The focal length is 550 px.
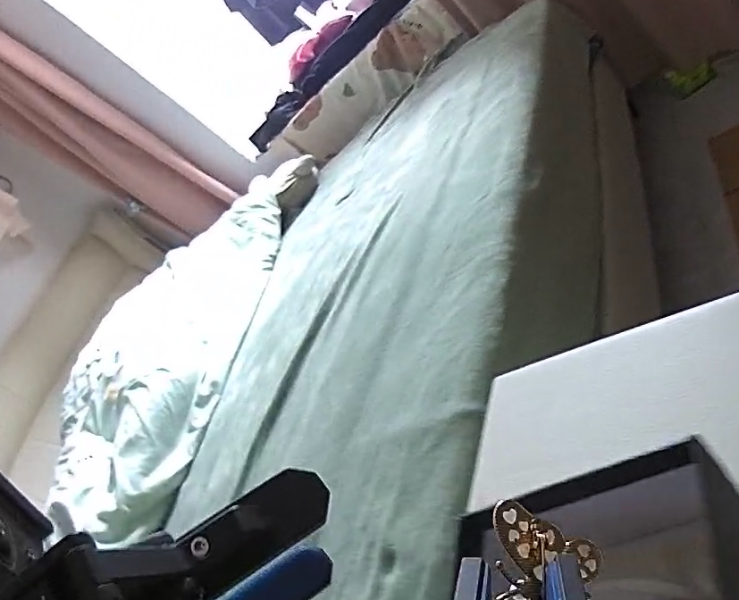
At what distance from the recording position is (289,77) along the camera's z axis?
214.2 cm

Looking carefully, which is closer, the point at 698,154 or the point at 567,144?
the point at 567,144

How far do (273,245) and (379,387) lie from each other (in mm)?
1108

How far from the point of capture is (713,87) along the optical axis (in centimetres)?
118.8

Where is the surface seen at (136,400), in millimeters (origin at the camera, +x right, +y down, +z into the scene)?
(-443, 158, 959)

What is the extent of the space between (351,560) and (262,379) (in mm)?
511

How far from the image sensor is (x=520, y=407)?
1.003 ft

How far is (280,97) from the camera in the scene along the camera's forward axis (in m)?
1.994

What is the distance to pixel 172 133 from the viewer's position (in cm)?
203.6

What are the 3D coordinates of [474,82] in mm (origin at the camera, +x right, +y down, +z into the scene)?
(182, -442, 1034)

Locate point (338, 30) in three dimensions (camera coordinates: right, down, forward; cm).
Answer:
(-18.9, -110.8, 208.0)

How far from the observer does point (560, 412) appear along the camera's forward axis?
0.277 metres

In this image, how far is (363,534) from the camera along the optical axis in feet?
1.156

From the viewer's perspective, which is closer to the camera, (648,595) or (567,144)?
(648,595)

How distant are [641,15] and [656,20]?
4.3 centimetres

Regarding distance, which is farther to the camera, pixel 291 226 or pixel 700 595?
pixel 291 226

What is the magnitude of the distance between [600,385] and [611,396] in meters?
0.012

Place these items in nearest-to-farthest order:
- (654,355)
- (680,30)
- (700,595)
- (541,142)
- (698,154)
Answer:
(700,595) < (654,355) < (541,142) < (698,154) < (680,30)

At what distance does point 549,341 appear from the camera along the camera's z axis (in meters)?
0.451

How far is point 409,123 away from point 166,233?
1450 mm

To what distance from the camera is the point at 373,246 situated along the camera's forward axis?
76.9cm

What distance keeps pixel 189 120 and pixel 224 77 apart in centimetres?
25.4

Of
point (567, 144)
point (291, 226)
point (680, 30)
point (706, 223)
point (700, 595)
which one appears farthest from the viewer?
point (291, 226)
